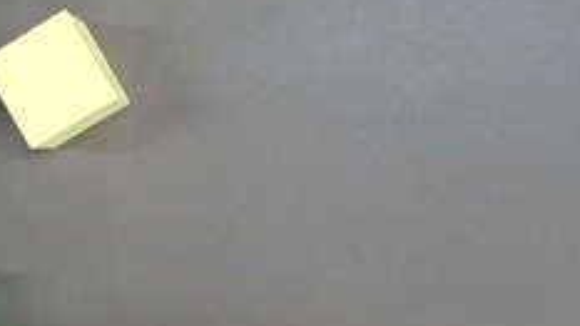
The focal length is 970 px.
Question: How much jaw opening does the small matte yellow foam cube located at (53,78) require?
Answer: Around 7 cm

